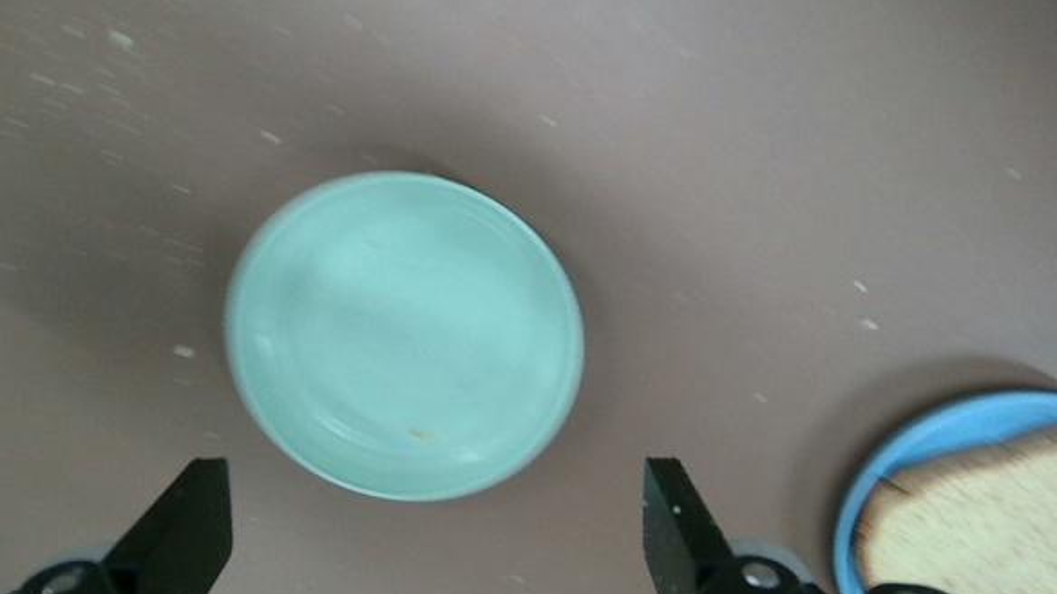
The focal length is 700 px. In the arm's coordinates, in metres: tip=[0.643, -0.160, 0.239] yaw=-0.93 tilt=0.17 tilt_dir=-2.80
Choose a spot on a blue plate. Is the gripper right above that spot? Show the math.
Blue plate: at (927, 437)
Spot straight below the gripper: (486, 211)
Offset right in the image ≈ 0.261 m
Offset up in the image ≈ -0.141 m
Image right, in the arm's axes = (cos(yaw), sin(yaw)) = (cos(-0.93), sin(-0.93)) = (0.598, -0.802)
Image up, in the arm's axes = (-sin(yaw), cos(yaw)) = (0.802, 0.598)
Move = offset right × image right + offset up × image up = 0.261 × (0.598, -0.802) + (-0.141) × (0.802, 0.598) = (0.043, -0.294) m
New position = tip + move = (0.643, -0.160) + (0.043, -0.294) = (0.686, -0.454) m
Distance to move = √(0.043² + (-0.294)²) = 0.297 m
Lined up (within 0.02 m)? 0.297 ≥ 0.02, so no
